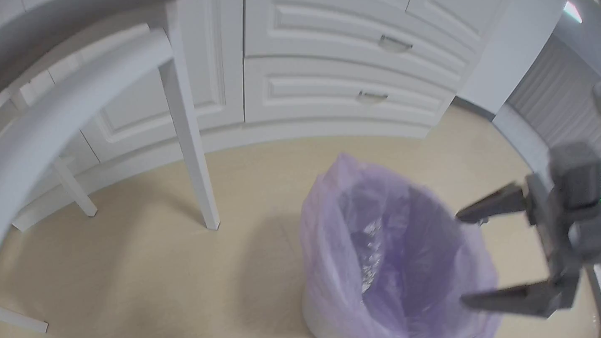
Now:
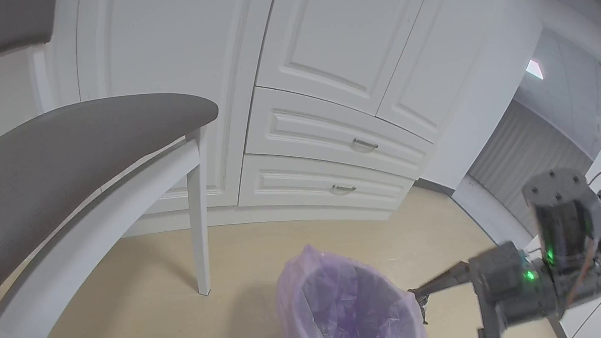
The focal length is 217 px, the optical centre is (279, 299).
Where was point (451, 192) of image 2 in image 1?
[491, 117]
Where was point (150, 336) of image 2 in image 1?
[157, 285]
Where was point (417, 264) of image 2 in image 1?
[461, 191]
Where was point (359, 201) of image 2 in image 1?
[392, 113]
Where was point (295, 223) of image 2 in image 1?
[317, 140]
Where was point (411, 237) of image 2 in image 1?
[452, 159]
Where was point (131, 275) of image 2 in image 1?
[130, 219]
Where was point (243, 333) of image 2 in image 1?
[261, 270]
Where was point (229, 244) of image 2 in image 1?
[238, 169]
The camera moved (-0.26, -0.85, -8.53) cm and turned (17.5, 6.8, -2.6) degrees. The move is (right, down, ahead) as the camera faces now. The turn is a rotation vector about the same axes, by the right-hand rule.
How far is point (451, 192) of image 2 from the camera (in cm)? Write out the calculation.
Match in image 1: (491, 117)
Lens distortion: too large to triangulate
Depth by eye ≈ 186.0 cm
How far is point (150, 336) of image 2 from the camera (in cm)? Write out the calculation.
Match in image 1: (157, 285)
Lens distortion: too large to triangulate
Depth by eye ≈ 46.4 cm
